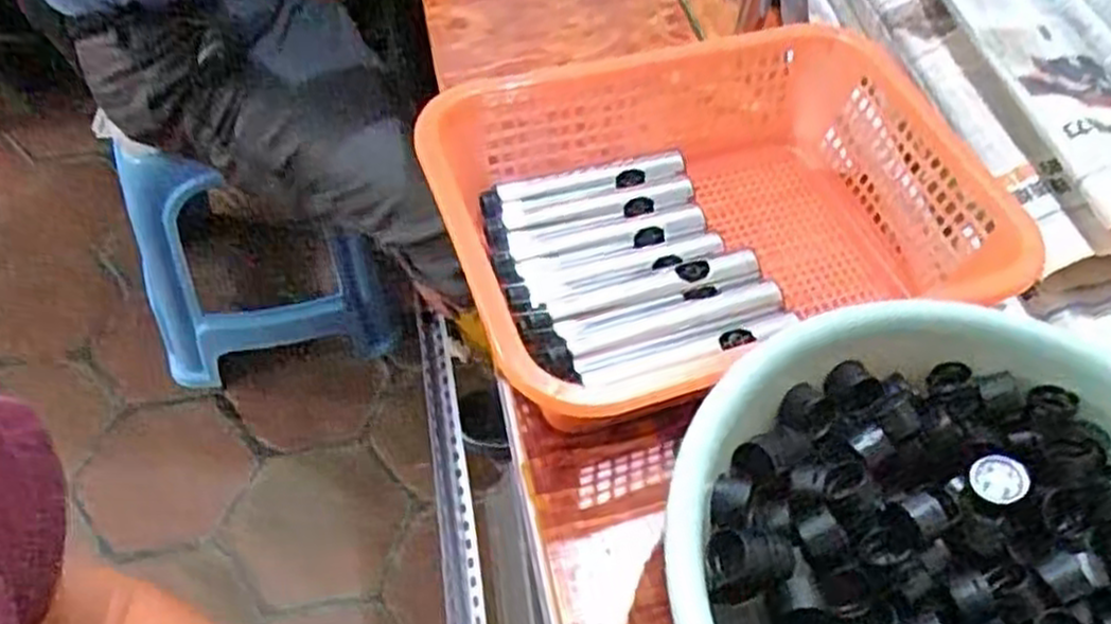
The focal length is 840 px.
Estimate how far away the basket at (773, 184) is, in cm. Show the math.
Edges: (500, 377), (1031, 215)
True size ≈ 36.5 cm
Size in pixels = √((1031 - 500)² + (377 - 215)²) = 555 px
Depth = focal length × true size / size in pixels = 840 × 36.5 / 555 = 55.2 cm
